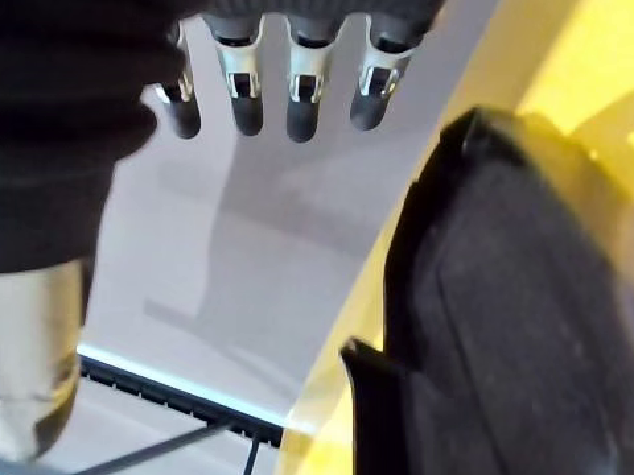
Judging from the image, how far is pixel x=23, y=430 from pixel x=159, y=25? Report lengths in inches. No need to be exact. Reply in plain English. Approximately 3 inches.
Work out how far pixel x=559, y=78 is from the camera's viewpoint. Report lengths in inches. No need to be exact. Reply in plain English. Pixel x=559, y=78 sits about 9 inches away.
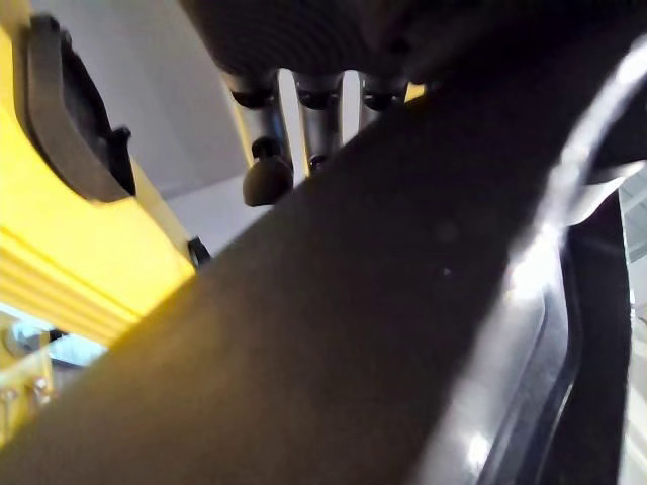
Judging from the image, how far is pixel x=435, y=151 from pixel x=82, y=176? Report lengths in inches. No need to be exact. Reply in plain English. Approximately 14 inches.
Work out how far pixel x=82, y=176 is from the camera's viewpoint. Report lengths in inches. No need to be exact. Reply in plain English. Pixel x=82, y=176 sits about 12 inches away.
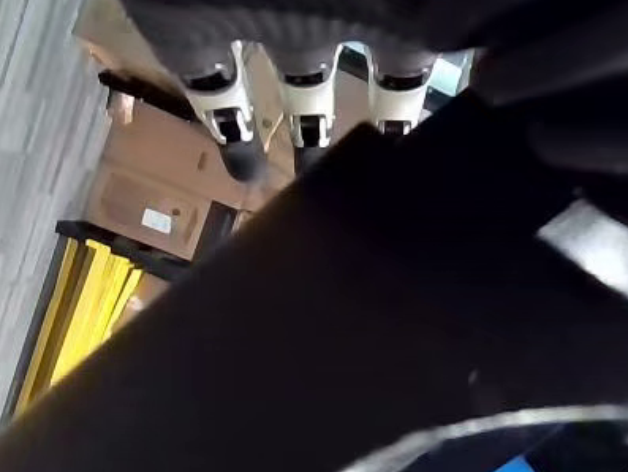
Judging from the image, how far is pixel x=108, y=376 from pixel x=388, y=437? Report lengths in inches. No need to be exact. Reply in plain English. Approximately 2 inches.
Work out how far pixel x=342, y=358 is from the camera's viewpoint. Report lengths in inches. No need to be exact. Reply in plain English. Pixel x=342, y=358 sits about 3 inches away.
